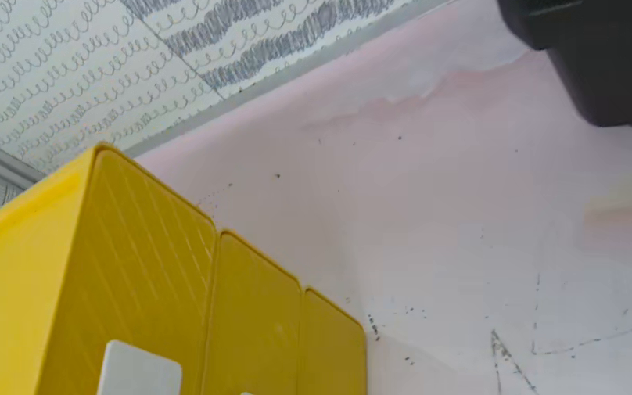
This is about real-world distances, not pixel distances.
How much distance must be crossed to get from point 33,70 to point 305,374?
0.53m

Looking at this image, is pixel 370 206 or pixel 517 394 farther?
pixel 370 206

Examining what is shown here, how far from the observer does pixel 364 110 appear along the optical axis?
1.534 feet

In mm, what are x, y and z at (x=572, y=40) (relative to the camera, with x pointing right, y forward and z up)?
(112, 265, 63)

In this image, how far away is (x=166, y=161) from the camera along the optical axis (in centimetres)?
62.5

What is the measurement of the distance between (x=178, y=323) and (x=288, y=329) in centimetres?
8.0

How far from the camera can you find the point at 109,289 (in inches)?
7.36

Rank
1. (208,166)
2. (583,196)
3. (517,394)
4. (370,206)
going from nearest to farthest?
(517,394), (583,196), (370,206), (208,166)

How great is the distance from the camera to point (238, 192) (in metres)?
0.52

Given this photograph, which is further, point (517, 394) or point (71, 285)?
point (517, 394)

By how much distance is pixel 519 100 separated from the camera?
38.3 cm

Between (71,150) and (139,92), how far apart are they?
19.0 cm

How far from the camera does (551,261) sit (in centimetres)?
31.8

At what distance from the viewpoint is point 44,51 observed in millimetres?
594

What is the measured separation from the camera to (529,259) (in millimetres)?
326

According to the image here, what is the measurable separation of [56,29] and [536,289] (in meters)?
0.53

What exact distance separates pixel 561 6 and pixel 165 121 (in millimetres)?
523

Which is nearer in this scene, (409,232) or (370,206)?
(409,232)

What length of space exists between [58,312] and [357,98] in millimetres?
353

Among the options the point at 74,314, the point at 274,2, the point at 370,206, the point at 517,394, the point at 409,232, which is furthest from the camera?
the point at 274,2

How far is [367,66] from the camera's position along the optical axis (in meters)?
0.49

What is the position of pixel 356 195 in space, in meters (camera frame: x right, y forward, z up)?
(0.029, 0.427, 0.000)

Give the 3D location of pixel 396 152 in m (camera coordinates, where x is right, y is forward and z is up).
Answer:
(0.058, 0.426, 0.030)
